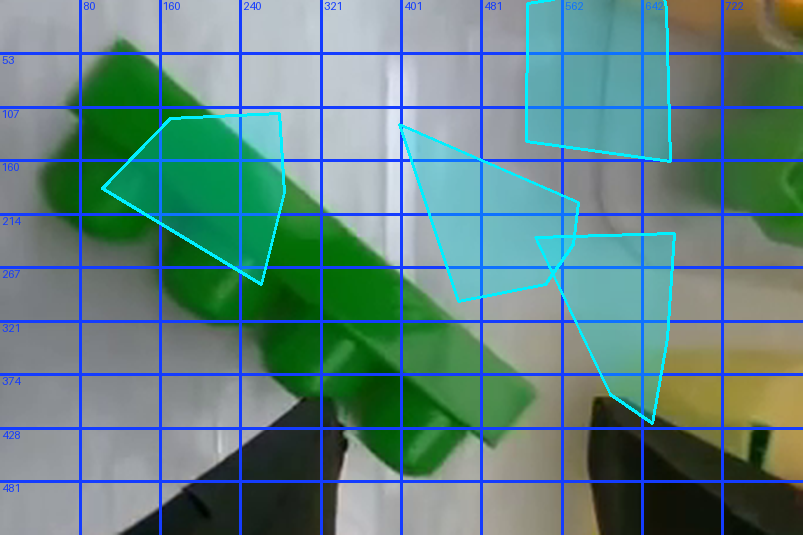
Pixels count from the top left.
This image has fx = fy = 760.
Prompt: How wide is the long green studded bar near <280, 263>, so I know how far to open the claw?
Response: 1.4 in

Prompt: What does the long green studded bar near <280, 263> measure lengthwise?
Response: 4.7 in

